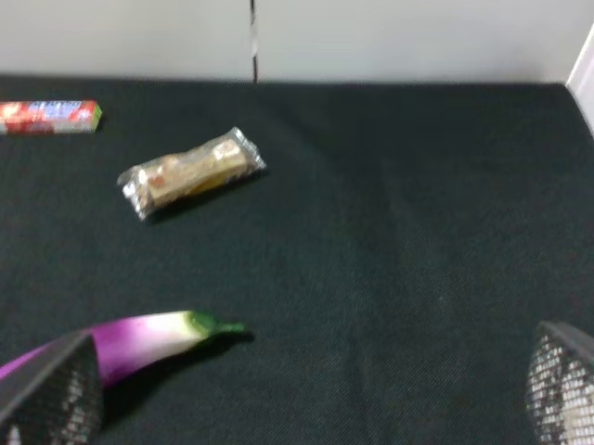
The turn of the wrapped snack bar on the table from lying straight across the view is 35 deg.
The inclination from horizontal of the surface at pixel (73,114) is 1 deg.
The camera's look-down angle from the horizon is 48 deg.
